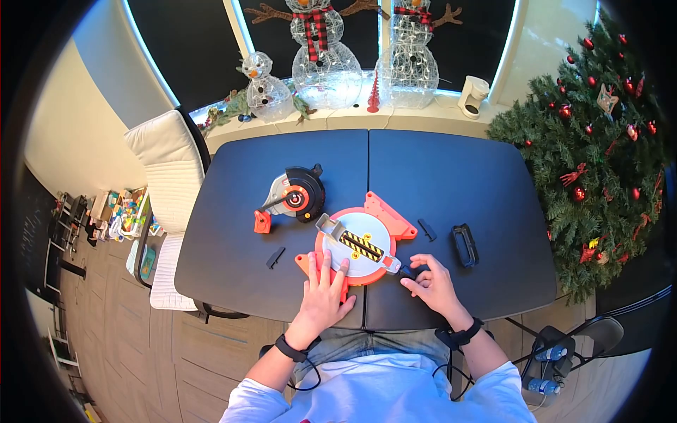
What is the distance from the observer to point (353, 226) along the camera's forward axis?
1.600 feet

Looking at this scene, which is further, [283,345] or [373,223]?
[373,223]

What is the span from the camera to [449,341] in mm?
380

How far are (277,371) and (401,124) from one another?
129.1 centimetres

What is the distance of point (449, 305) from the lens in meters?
0.37

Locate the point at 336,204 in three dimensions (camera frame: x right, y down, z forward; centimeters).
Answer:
(-3.2, -2.9, 55.7)

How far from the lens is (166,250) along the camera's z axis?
836 mm

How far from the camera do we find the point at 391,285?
0.46 metres

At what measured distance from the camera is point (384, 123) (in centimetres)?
121.2

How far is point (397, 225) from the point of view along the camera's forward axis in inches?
19.02

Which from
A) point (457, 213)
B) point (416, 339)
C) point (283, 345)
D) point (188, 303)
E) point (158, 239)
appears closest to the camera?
point (283, 345)

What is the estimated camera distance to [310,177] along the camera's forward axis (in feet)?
1.64

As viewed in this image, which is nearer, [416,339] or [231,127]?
[416,339]

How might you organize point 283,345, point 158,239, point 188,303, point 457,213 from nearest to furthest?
1. point 283,345
2. point 457,213
3. point 188,303
4. point 158,239

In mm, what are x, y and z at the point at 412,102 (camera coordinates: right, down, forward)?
(397, -706, 1182)

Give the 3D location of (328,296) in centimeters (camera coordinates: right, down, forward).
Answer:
(-4.1, 15.6, 40.1)

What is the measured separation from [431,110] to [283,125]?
945 mm

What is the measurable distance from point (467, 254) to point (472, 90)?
1146 mm

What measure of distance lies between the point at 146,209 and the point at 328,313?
1.57 m

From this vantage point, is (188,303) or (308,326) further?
(188,303)

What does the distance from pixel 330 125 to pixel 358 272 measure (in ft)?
3.42

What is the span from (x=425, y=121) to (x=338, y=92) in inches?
21.50

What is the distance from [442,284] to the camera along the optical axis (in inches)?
14.83
